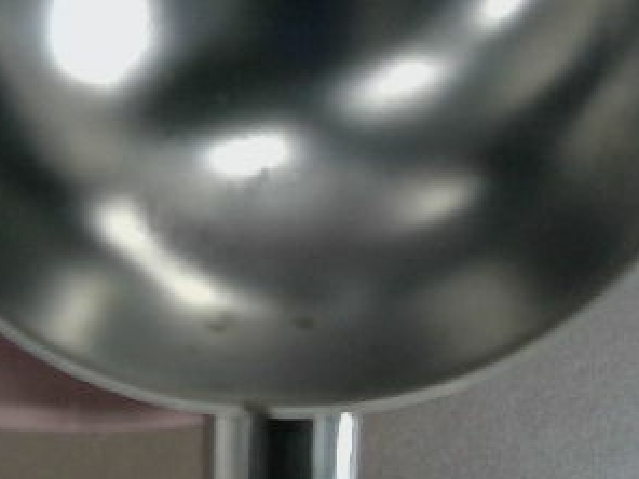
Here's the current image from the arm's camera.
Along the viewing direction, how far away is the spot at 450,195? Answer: 4.7 in
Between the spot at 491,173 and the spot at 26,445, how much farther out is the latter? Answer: 5.2 in
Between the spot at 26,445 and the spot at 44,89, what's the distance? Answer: 6.2 in
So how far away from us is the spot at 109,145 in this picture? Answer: 4.7 in
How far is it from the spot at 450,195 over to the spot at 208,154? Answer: 1.1 in
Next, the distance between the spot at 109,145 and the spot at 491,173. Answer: 1.8 in
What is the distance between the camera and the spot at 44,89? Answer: 4.6 in
